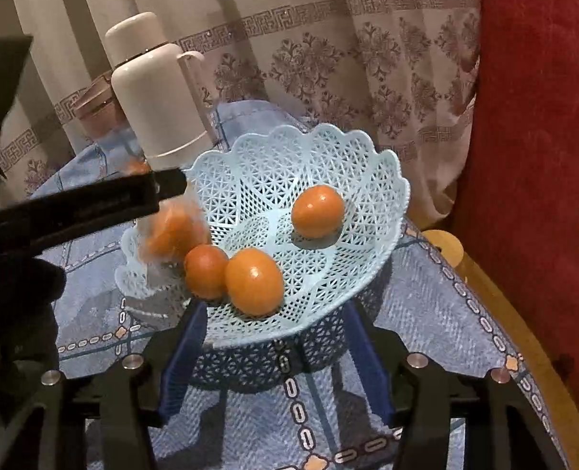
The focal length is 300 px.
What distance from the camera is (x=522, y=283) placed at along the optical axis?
0.73m

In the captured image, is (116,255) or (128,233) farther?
(116,255)

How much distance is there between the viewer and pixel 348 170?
0.24 metres

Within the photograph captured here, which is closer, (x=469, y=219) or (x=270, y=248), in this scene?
(x=270, y=248)

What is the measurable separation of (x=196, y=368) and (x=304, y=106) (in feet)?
1.87

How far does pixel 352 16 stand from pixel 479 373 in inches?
27.58

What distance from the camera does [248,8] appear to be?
1.559 feet

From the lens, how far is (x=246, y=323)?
0.18 meters

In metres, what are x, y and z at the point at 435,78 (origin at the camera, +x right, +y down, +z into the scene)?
(0.412, -0.430, 0.660)

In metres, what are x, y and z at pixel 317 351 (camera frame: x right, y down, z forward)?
(0.017, 0.070, 0.166)

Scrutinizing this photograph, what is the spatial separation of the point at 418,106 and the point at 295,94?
376 millimetres

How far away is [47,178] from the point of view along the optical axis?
550mm

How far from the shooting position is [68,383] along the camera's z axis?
6.0cm

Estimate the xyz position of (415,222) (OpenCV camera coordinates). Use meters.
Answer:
(0.438, -0.041, 0.956)

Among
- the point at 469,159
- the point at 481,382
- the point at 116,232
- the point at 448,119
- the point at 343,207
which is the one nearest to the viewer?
the point at 481,382

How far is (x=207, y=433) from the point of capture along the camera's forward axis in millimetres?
138

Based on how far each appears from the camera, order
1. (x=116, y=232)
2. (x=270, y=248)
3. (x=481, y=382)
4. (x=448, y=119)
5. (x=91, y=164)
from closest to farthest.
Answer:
(x=481, y=382)
(x=270, y=248)
(x=116, y=232)
(x=91, y=164)
(x=448, y=119)

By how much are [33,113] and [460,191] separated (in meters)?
1.34

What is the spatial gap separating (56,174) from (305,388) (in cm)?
66.4

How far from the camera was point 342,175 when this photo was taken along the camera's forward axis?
24.7cm

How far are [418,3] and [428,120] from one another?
1.126ft

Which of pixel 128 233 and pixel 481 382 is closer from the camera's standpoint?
pixel 481 382

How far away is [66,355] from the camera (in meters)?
0.20
